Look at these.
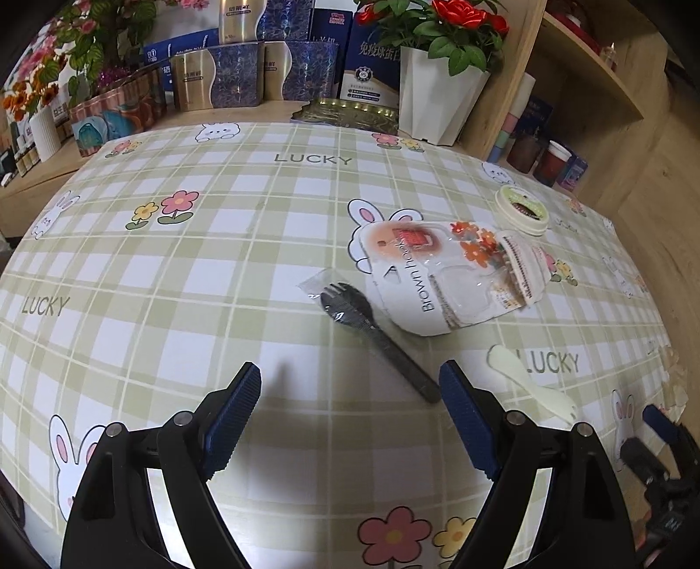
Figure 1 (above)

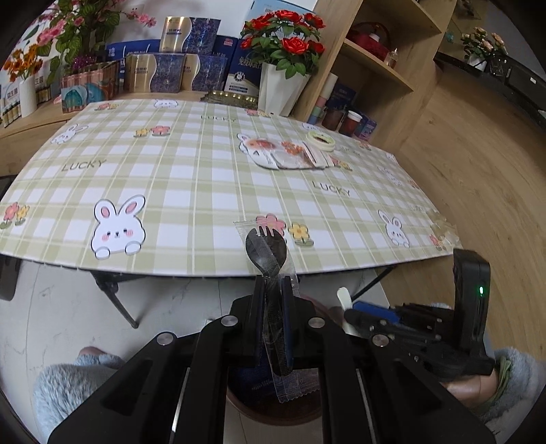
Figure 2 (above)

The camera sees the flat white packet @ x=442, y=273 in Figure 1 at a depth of 0.204 metres.
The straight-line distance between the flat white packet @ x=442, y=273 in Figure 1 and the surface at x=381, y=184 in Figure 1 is 0.134 metres.
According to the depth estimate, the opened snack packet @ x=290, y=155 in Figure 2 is 0.425 metres from the camera.
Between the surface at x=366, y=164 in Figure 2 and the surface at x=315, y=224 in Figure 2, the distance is 0.417 metres.
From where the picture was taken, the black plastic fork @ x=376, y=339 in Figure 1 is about 0.170 metres away.
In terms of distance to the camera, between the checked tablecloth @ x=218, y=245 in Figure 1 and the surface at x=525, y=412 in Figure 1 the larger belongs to the checked tablecloth @ x=218, y=245 in Figure 1.
